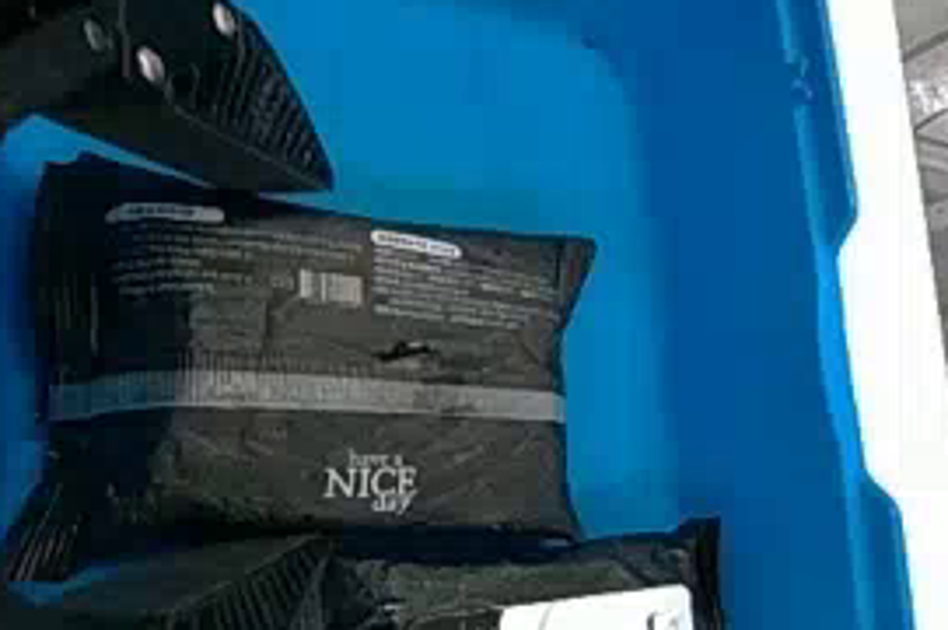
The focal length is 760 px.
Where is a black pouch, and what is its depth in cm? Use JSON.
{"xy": [299, 355], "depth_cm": 16.7}
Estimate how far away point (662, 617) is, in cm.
20.8
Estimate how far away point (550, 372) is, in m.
0.206
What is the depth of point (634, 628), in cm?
20.2
